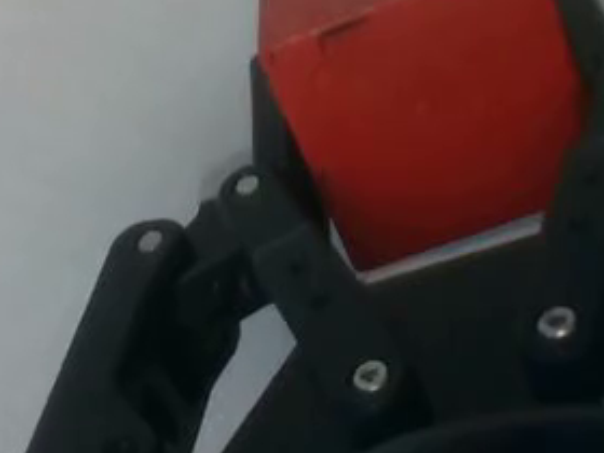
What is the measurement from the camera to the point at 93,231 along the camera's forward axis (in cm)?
34.5

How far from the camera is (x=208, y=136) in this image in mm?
331

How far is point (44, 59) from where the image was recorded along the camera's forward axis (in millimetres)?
322

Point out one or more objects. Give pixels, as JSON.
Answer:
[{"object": "cube", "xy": [426, 91]}]

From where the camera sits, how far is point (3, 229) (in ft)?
1.13

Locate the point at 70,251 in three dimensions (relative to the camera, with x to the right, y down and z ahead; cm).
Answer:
(-6.2, 0.7, 34.8)

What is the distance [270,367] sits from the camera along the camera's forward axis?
14.37 inches

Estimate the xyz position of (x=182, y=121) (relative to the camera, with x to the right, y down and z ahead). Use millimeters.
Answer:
(-30, -26, 329)

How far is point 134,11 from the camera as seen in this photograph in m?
0.32

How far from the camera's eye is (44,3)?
0.31m

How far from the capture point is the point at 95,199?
340 millimetres
